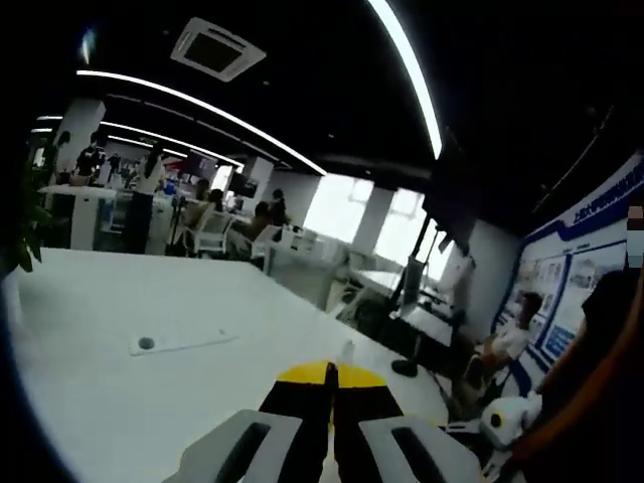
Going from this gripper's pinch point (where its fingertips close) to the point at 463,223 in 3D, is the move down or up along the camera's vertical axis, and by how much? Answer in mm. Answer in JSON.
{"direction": "up", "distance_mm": 249}

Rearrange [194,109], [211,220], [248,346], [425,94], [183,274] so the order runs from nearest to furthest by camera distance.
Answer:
[248,346] → [183,274] → [425,94] → [211,220] → [194,109]

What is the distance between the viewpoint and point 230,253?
2978 mm

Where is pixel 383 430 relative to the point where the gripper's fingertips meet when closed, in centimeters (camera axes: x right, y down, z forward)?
(1.8, 0.0, -7.6)

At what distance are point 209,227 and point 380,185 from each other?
4.113 m

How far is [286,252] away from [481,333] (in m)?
4.390

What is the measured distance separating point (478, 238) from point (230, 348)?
15.831ft

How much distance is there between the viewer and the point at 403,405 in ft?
1.411

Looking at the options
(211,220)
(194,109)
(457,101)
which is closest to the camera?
(457,101)

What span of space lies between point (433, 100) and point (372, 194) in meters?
3.732

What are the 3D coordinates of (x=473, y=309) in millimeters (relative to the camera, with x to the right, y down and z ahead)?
(2917, 973, 3669)

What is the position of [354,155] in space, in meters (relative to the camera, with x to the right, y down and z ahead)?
(0.466, -2.324, 4.200)

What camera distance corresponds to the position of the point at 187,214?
2374 mm

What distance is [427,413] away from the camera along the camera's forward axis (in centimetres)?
40.8

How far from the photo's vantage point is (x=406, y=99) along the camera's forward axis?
1.987 m

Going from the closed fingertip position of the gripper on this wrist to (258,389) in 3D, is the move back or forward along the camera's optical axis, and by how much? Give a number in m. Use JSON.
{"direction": "forward", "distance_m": 0.228}

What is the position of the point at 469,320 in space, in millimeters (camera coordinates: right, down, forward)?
(2830, 1202, 3663)

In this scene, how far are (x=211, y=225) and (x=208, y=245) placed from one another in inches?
9.95

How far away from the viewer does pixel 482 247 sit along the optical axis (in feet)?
12.307

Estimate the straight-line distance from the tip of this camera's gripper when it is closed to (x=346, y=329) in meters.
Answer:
0.705

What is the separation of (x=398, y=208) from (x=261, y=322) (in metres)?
4.758

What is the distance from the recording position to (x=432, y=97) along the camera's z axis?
131.7 centimetres

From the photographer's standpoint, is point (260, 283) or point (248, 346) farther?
point (260, 283)

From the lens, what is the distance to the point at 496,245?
359.5cm

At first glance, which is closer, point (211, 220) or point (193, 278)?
point (193, 278)

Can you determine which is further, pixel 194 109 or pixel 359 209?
pixel 359 209

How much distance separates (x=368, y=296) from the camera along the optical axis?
7.364 feet
